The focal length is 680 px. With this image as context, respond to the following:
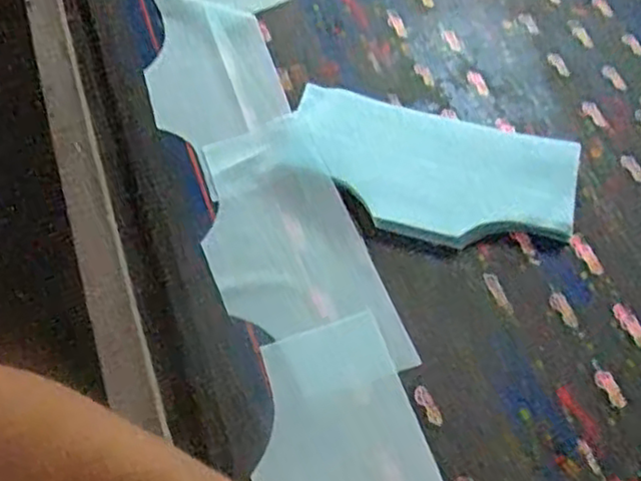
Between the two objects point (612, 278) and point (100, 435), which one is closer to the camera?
point (100, 435)

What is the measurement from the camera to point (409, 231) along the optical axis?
2.119 feet

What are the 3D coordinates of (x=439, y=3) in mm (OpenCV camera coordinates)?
(146, -292, 834)

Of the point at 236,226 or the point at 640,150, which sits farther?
the point at 640,150

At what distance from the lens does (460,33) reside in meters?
0.809

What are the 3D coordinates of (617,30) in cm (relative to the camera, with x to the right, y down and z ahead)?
(36.6, -25.9, 83.5)

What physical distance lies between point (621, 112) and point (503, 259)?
25.8 centimetres

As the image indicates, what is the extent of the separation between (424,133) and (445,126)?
0.085 feet

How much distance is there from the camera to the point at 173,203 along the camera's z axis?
0.659 m

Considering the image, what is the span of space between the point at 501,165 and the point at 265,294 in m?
0.272

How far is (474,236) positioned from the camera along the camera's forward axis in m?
0.647

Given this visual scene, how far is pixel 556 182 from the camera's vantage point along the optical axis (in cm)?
67.8

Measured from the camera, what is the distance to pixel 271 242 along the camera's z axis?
0.636 meters

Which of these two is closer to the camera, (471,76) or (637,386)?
(637,386)

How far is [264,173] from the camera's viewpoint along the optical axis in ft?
2.202

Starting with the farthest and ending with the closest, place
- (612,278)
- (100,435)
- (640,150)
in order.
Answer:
1. (640,150)
2. (612,278)
3. (100,435)

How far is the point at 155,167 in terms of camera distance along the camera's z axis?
0.685m

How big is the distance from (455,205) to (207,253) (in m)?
0.241

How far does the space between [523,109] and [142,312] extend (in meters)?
0.459

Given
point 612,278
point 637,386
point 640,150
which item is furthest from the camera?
point 640,150

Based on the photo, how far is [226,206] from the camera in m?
0.654

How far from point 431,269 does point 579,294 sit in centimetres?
13.9

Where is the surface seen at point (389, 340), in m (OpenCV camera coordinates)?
(0.060, 0.087, 0.590)
